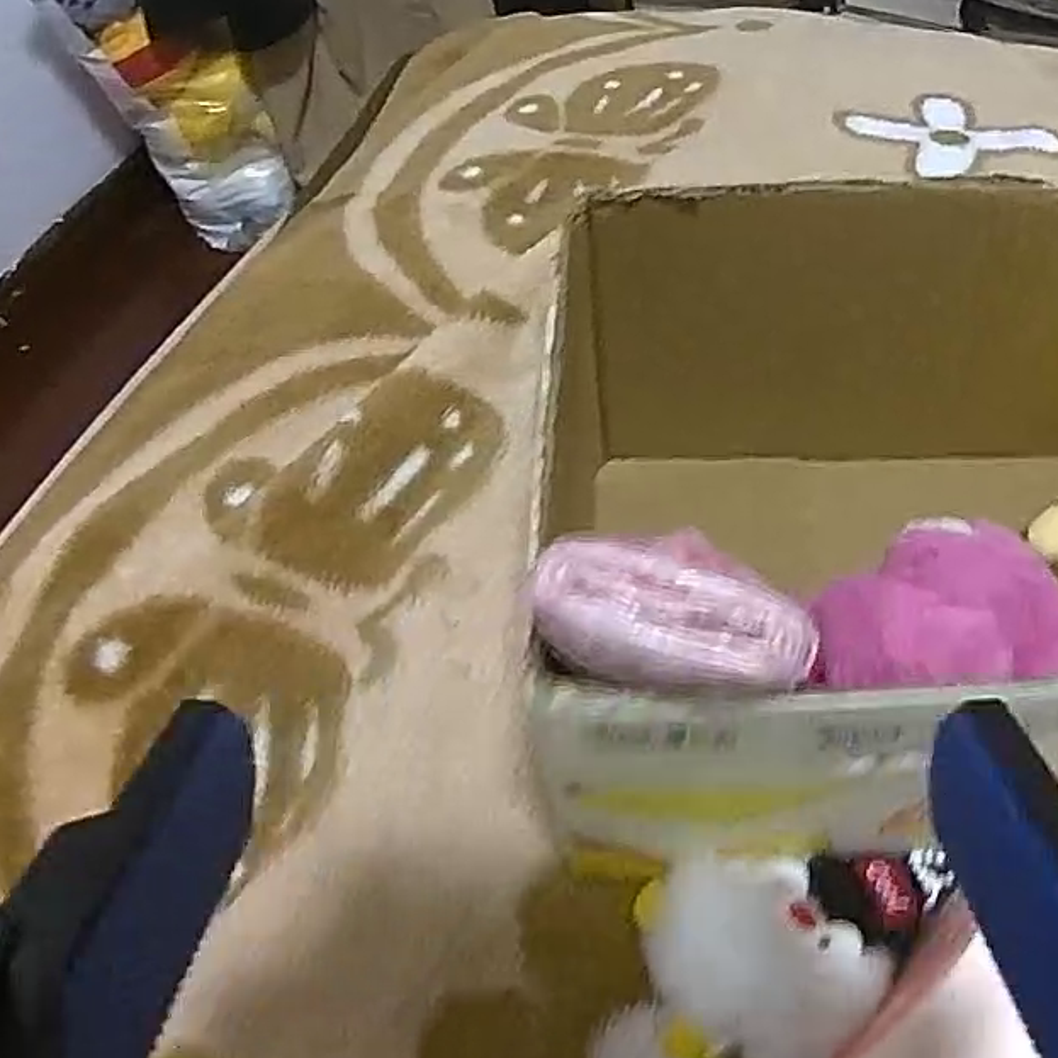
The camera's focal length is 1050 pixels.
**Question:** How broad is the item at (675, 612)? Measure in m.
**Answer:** 0.025 m

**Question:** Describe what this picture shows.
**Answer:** A gripper with two fingers is over a brown and beige patterned blanket, with an open cardboard box holding pink soft items and a fluffy white toy in front of it.

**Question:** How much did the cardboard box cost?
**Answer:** Can't tell from the photo.

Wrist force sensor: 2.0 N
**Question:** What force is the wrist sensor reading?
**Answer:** The wrist force sensor reads 2.0 N.

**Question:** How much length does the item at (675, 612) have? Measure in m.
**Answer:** 0.042 m

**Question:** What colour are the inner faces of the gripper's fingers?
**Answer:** Dark blue.

